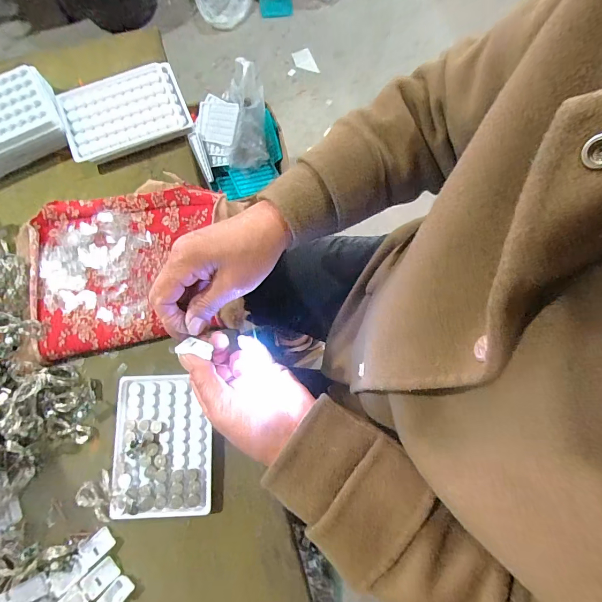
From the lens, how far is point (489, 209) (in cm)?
18.5

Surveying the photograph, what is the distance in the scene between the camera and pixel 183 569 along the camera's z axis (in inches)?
12.64

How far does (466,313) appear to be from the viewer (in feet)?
0.660

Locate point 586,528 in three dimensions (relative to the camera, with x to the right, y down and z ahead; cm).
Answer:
(12.1, 9.7, 14.4)

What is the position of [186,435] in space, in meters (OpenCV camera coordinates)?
(-0.113, 0.132, 0.336)

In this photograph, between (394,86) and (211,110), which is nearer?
(394,86)

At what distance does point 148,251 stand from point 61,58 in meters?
1.622

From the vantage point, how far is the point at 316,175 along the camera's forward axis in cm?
27.2

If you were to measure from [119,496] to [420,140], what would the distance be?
0.418 meters

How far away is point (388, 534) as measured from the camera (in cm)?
22.4

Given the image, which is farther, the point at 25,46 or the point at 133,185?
the point at 25,46

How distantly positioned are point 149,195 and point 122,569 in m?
0.369

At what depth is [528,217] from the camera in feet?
0.425

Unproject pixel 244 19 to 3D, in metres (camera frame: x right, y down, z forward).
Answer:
(-0.214, -1.069, 1.291)

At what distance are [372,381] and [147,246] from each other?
0.917 feet

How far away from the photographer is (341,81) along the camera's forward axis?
4.150ft

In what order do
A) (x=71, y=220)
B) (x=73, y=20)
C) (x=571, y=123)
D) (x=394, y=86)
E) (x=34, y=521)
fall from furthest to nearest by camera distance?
(x=73, y=20)
(x=71, y=220)
(x=34, y=521)
(x=394, y=86)
(x=571, y=123)

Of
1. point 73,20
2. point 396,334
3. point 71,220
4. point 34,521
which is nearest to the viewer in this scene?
point 396,334

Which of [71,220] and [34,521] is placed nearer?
[34,521]

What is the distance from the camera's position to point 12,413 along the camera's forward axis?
1.025 ft

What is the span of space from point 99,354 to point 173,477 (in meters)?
0.147

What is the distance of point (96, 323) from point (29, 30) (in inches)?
64.63

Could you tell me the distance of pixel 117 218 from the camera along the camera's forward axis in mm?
374
